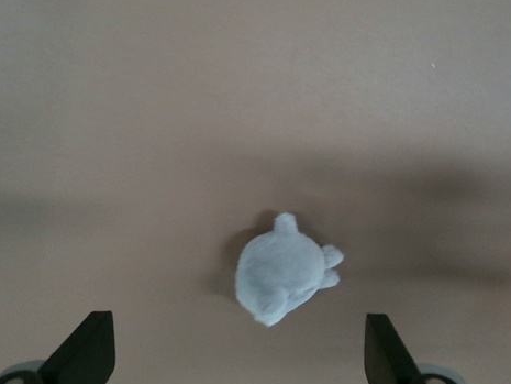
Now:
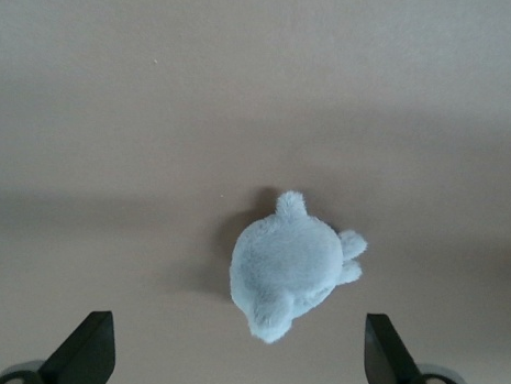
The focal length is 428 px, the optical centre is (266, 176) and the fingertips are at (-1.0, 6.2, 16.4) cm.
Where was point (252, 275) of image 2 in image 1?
[255, 276]
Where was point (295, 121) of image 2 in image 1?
[289, 159]
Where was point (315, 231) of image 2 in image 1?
[304, 244]
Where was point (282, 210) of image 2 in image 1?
[279, 227]
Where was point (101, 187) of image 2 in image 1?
[137, 205]
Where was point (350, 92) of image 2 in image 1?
[331, 139]
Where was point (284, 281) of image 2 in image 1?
[280, 280]
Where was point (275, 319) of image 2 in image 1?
[274, 307]
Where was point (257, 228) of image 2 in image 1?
[259, 240]
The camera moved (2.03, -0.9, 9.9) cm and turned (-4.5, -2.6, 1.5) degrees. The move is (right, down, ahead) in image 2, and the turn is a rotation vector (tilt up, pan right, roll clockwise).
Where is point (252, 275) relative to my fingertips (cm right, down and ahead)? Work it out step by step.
Same point in image 1: (255, 276)
Lens distortion: small
Without the rotation = (255, 276) rotated by (4.5, 2.6, -1.5) degrees = (277, 241)
Disparity in y = 241 - 275 = -34 px
Pixels from centre = 241 - 176 = 65 px
Depth = (focal length * move down - pixels from centre * move ahead) / disparity = (428 * (-0.9) - 65 * 9.9) / (-34) = (-385.2 - 643.5) / (-34) = -1028.7 / (-34) = 30.3 cm
Right of the camera = (x - centre x) * depth / focal length = (252 - 266) * 30.3 / 428 = -1.0 cm
Down from the camera = (y - centre y) * depth / focal length = (275 - 176) * 30.3 / 428 = 7.0 cm
From the fingertips = (right, down, depth) - fingertips = (-1.0, 7.0, 30.3) - (-1.0, 6.2, 16.4) = (0.0, 0.8, 13.9) cm
Is that point where the fingertips would close? no
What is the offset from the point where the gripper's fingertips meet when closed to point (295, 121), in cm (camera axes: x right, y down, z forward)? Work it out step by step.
Same point in image 1: (289, 159)
Lens distortion: small
Without the rotation = (289, 159) rotated by (4.5, 2.6, -1.5) degrees = (308, 124)
Disparity in x = 308 - 295 = 13 px
Pixels from centre = 308 - 266 = 42 px
Depth = (focal length * move right - pixels from centre * move ahead) / disparity = (428 * 2.03 - 42 * 9.9) / 13 = (868.84 - 415.8) / 13 = 453.04 / 13 = 34.8 cm
Right of the camera = (x - centre x) * depth / focal length = (295 - 266) * 34.8 / 428 = 2.4 cm
Down from the camera = (y - centre y) * depth / focal length = (121 - 176) * 34.8 / 428 = -4.5 cm
From the fingertips = (right, down, depth) - fingertips = (2.4, -4.5, 34.8) - (-1.0, 6.2, 16.4) = (3.4, -10.7, 18.4) cm
Is that point where the fingertips would close? no
